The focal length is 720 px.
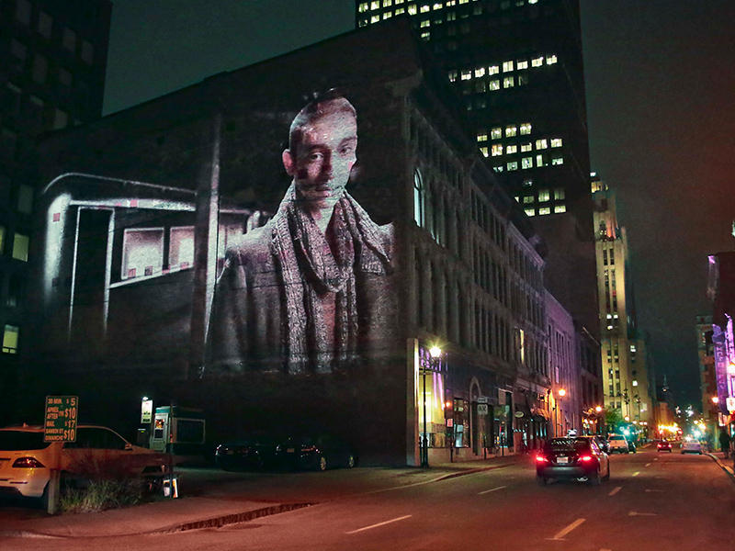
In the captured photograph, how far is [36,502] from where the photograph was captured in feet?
57.1

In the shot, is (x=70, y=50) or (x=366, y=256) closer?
(x=366, y=256)

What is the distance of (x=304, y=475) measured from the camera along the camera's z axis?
28688mm

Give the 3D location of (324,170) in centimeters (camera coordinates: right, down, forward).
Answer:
(-249, -612, 4166)

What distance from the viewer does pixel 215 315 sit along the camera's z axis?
43.3 meters

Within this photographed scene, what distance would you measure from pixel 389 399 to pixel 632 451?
151 ft

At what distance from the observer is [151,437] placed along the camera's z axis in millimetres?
35438

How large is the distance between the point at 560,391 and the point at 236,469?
44889mm

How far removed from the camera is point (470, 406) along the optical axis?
4794 cm

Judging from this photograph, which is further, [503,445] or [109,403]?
[503,445]

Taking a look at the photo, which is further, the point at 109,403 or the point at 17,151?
the point at 17,151

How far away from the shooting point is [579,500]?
18453 millimetres

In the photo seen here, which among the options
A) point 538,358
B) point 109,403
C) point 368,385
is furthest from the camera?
point 538,358

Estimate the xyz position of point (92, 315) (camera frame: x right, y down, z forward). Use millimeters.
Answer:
(-18641, 2708, 48500)

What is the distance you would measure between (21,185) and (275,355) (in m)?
29.1

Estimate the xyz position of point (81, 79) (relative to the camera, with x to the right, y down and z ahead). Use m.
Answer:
(-25.86, -17.72, 64.69)

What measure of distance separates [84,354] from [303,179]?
19.6m

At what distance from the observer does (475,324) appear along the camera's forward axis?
50875 millimetres

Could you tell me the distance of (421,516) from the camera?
15336mm

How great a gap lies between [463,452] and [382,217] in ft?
52.7

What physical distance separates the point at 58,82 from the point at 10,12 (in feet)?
21.6

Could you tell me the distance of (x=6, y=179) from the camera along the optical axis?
181 ft

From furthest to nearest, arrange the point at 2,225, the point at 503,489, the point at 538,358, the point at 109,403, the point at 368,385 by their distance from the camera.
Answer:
1. the point at 538,358
2. the point at 2,225
3. the point at 109,403
4. the point at 368,385
5. the point at 503,489
